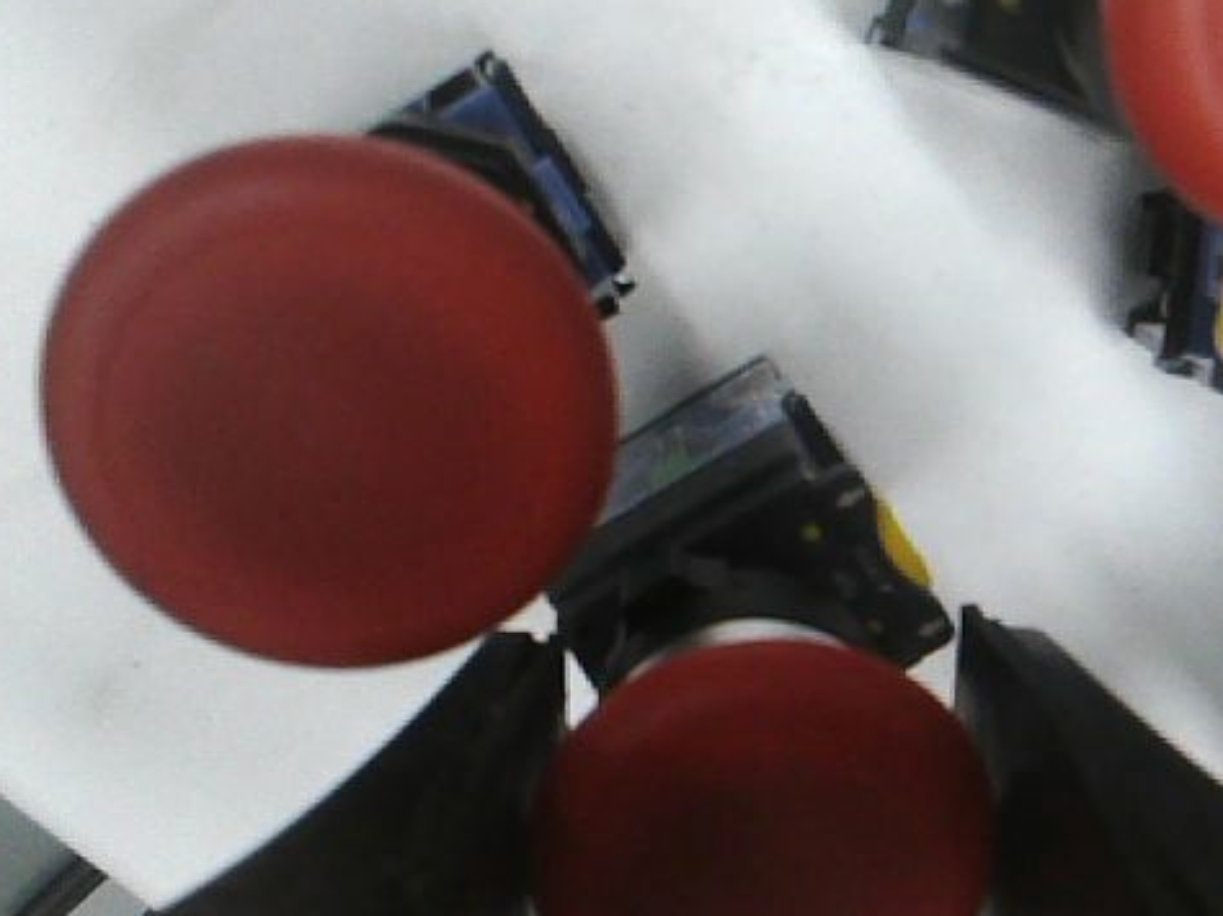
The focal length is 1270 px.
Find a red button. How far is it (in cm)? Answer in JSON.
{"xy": [331, 390], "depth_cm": 8.7}
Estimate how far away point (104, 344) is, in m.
0.08
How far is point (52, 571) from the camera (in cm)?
16.7
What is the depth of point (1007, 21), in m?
0.12
